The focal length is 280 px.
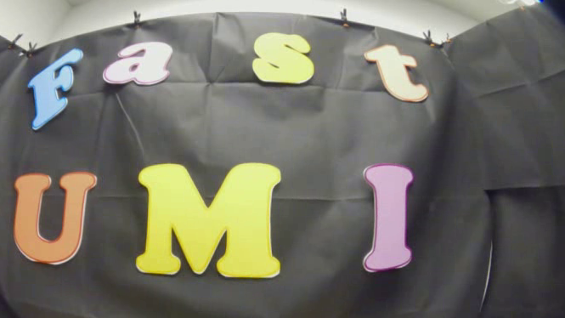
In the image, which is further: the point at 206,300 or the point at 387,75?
the point at 387,75

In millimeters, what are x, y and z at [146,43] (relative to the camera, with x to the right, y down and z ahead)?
(-414, -469, 761)

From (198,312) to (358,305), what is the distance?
1.326 ft

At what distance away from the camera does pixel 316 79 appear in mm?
808

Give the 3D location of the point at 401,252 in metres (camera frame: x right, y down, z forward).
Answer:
(0.325, 0.254, 0.629)

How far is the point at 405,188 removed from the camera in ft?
2.286

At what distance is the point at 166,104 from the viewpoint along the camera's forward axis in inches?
27.70

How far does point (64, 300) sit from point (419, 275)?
97.9cm

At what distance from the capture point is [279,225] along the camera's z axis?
2.045ft

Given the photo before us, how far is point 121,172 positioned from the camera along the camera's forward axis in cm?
61.1

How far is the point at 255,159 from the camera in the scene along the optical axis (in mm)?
681

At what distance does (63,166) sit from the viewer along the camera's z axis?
0.580 metres

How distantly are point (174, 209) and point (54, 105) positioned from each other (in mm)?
585

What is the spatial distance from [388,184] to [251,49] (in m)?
0.611

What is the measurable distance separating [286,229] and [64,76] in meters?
0.912

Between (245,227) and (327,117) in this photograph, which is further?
(327,117)

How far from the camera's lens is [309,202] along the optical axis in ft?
2.143

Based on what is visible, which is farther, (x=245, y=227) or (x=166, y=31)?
(x=166, y=31)

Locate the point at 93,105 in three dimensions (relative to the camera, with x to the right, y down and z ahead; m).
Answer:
(-0.533, -0.216, 0.654)

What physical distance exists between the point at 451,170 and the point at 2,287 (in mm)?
1467

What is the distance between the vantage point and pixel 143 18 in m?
0.824
